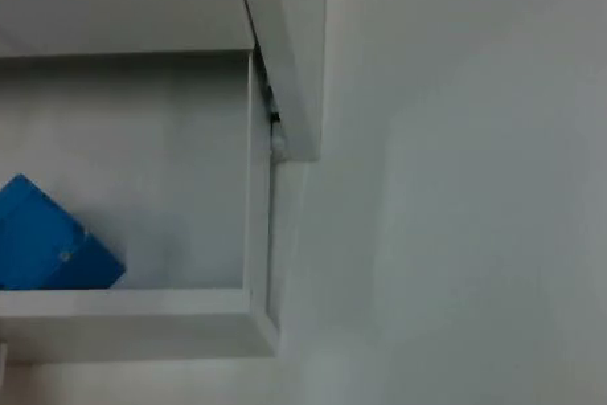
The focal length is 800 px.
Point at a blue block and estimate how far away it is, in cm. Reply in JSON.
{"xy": [21, 241], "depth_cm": 36.9}
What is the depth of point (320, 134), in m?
0.467
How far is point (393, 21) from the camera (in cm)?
50.3
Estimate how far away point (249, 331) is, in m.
0.376
